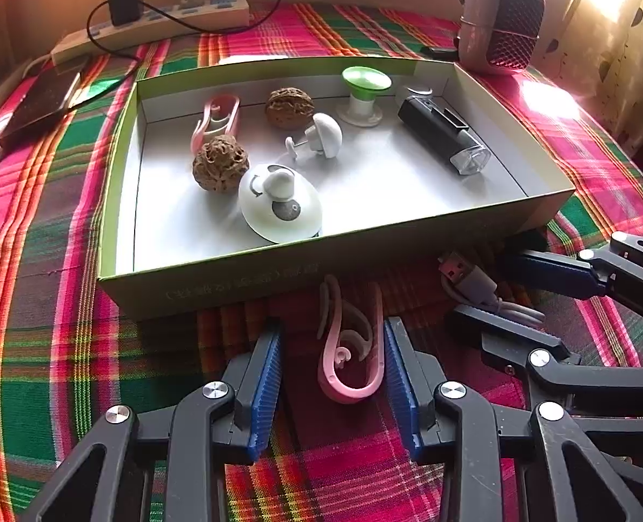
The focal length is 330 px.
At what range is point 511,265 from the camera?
0.147 m

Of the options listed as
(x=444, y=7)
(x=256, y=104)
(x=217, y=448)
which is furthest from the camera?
(x=444, y=7)

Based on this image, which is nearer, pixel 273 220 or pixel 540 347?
pixel 540 347

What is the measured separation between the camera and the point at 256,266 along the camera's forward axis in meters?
0.114

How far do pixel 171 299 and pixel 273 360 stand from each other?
0.047 m

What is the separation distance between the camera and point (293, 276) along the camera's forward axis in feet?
0.420

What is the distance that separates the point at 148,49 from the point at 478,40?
0.359 m

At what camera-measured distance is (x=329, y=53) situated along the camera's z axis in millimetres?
281

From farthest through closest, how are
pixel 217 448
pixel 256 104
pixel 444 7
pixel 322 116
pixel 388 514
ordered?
1. pixel 444 7
2. pixel 256 104
3. pixel 322 116
4. pixel 388 514
5. pixel 217 448

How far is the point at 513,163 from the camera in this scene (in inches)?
7.79

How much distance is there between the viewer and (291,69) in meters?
0.196

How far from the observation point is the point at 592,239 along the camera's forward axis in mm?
182

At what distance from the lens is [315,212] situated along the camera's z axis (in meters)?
0.149

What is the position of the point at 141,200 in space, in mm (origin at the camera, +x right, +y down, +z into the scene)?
(-96, -31, 157)

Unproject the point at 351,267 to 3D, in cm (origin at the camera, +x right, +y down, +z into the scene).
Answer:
(1.2, 0.3, 13.7)

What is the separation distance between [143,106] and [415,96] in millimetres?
185

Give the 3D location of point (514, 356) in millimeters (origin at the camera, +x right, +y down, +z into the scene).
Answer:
(70, 36, 103)

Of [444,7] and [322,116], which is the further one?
[444,7]

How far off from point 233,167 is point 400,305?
0.098 metres

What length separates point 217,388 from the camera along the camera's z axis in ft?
0.269

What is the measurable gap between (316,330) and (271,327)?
0.98 inches

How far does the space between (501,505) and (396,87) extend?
26.1 cm

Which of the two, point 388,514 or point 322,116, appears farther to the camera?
point 322,116
